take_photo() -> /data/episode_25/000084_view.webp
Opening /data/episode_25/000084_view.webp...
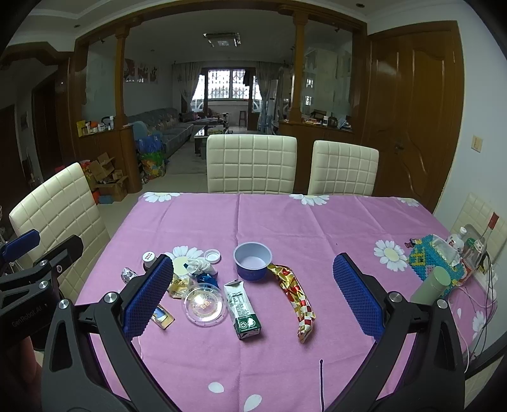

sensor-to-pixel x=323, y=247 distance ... 0.52 m
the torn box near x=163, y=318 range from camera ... 0.31 m
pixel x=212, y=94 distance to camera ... 5.16 m
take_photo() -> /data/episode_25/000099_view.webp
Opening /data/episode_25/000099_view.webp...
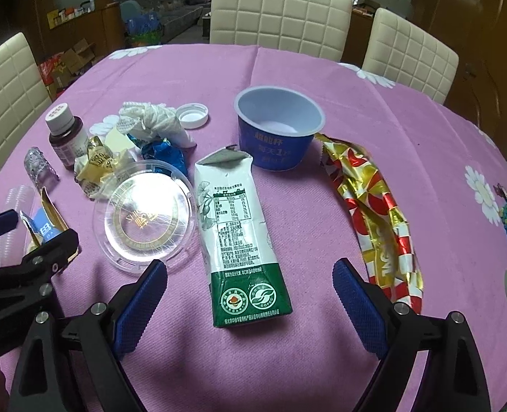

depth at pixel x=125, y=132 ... 0.15 m
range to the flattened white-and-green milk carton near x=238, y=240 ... 0.12 m
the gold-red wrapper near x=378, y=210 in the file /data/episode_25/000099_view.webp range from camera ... 0.16 m
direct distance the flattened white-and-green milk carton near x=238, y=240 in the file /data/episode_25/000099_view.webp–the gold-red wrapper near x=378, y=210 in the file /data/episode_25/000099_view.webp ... 0.11 m
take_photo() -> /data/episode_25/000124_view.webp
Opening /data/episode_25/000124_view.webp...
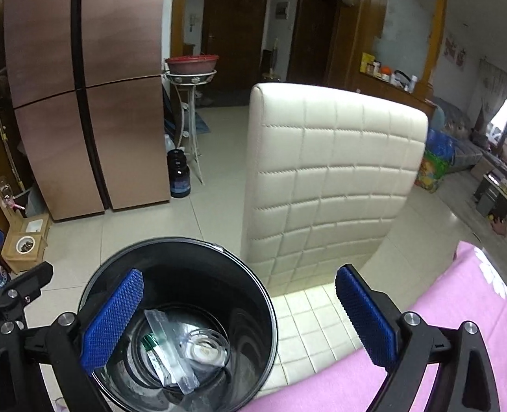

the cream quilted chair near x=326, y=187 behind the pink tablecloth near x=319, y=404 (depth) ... 0.23 m
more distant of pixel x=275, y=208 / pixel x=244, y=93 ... pixel x=244, y=93
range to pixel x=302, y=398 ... 0.19 m
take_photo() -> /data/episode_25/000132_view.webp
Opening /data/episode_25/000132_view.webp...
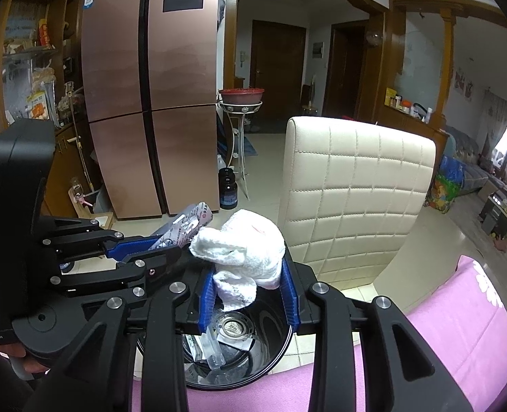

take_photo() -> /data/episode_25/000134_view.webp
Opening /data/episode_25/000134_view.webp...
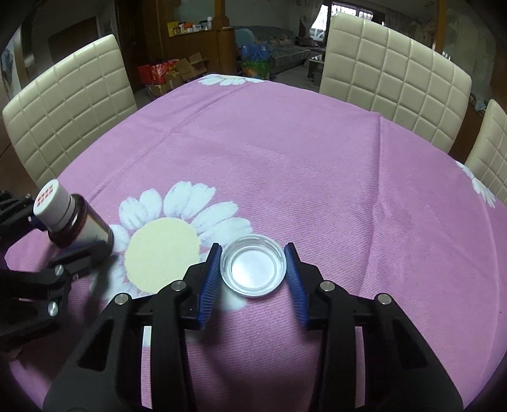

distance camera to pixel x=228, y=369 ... 0.08 m
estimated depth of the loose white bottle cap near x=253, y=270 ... 0.12 m
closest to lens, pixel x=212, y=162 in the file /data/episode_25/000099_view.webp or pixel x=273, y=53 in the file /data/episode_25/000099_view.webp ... pixel x=212, y=162 in the file /data/episode_25/000099_view.webp
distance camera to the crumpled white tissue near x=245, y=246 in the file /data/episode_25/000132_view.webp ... 0.09 m
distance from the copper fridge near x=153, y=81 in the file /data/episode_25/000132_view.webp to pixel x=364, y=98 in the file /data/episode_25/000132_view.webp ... 2.32 m
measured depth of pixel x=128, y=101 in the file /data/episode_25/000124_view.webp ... 0.98 m
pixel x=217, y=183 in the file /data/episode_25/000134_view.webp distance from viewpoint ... 0.17 m
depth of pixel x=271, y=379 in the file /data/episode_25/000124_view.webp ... 0.44 m
